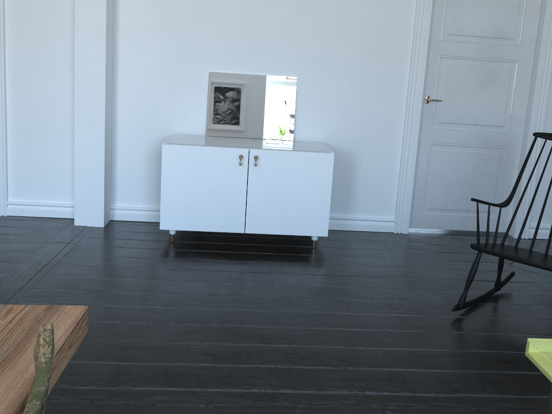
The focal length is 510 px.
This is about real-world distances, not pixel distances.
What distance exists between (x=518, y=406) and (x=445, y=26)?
115 inches

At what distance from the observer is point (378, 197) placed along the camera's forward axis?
4.24 meters

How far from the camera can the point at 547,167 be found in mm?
4236

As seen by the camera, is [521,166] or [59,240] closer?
[59,240]

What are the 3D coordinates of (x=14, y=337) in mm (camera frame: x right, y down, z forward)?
(-529, 261, 1072)

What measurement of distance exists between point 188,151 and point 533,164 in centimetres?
284

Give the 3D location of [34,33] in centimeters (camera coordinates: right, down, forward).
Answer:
(-184, -132, 377)

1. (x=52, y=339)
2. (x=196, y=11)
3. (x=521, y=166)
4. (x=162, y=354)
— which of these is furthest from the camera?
(x=521, y=166)

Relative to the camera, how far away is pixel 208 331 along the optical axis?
8.46 feet

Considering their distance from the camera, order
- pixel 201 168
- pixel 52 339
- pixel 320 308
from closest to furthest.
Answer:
pixel 52 339 → pixel 320 308 → pixel 201 168

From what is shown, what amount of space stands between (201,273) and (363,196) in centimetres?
162

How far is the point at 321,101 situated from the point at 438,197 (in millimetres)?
1311

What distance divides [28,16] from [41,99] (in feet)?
2.07

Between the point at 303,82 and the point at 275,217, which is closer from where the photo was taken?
the point at 275,217

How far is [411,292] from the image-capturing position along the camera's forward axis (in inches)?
125

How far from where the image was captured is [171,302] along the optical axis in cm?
285

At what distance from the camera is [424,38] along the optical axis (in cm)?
388

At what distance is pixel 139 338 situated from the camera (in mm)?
2477

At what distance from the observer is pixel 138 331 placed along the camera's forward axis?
2.54 meters

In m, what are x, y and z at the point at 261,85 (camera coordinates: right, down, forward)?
(-0.12, -0.96, 3.93)

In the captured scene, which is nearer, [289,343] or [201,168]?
[289,343]

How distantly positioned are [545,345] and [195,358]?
29.4ft

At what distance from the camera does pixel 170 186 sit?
3564mm
